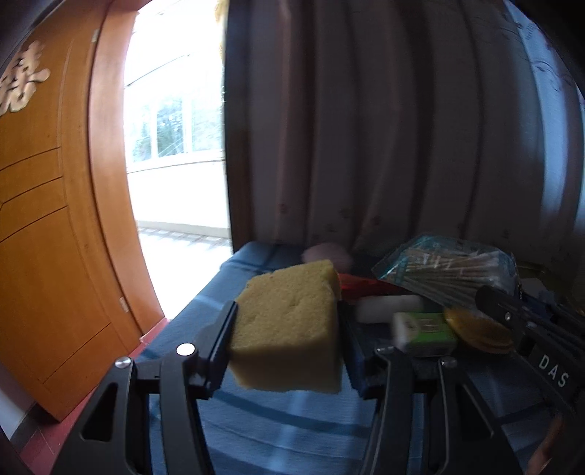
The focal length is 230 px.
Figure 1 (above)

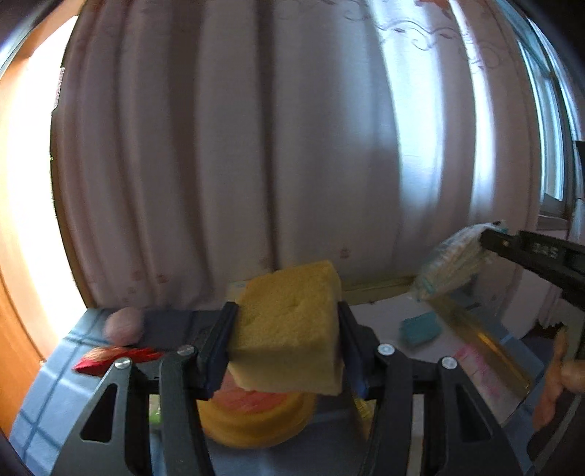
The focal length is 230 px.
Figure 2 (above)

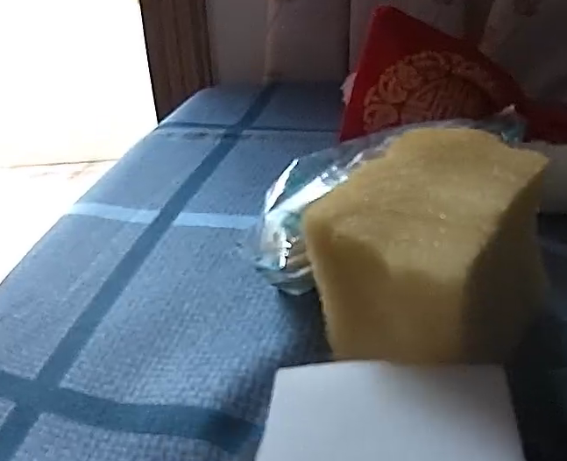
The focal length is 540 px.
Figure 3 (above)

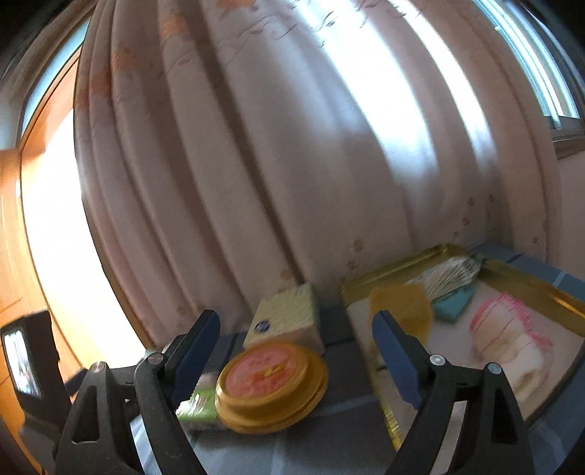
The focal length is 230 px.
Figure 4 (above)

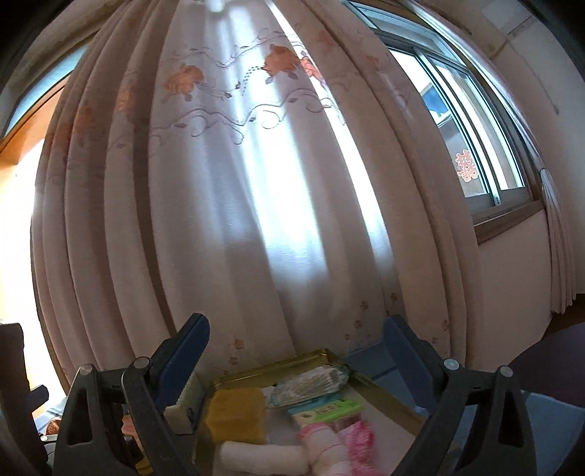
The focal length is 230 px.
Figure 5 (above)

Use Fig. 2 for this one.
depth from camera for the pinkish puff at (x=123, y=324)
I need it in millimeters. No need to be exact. 260 mm.
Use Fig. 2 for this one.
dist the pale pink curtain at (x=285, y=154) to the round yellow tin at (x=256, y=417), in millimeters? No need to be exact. 294 mm.
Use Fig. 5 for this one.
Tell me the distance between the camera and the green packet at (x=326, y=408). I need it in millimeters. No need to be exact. 198 mm.
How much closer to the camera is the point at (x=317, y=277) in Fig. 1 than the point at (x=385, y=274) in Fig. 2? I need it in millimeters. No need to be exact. 263 mm.
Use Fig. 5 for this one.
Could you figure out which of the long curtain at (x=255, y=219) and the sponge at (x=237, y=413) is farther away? The long curtain.
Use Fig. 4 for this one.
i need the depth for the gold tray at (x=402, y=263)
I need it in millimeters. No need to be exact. 331 mm.
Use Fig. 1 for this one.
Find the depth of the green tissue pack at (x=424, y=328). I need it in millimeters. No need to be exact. 188 mm.
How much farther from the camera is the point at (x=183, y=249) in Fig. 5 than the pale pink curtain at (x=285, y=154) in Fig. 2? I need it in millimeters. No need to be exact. 60 mm.
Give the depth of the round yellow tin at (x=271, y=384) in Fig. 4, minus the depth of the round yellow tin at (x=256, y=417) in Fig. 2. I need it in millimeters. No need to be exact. 31 mm.
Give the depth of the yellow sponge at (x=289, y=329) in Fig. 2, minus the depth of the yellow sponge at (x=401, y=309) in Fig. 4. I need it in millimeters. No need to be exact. -93 mm.
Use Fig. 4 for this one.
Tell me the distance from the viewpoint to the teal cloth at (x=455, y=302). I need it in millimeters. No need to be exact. 213 mm.
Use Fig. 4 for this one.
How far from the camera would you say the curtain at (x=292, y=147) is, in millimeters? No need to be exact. 306 mm.
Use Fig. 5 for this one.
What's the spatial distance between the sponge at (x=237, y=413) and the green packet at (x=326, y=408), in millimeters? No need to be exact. 93 mm.
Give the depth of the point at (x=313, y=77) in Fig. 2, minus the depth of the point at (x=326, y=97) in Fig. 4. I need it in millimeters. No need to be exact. -44 mm.
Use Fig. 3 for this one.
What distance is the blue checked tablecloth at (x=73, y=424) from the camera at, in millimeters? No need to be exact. 142 mm.
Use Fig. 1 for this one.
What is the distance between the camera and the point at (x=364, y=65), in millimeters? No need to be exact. 245 mm.
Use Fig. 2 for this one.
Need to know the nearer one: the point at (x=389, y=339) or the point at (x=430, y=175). The point at (x=389, y=339).
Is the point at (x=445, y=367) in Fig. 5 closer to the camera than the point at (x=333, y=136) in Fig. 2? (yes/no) Yes.
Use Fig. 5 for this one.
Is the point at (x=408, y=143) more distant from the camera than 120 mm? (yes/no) Yes.
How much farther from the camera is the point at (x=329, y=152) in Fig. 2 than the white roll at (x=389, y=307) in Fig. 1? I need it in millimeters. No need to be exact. 51 mm.
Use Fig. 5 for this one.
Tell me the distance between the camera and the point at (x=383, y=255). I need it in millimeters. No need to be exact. 414 mm.
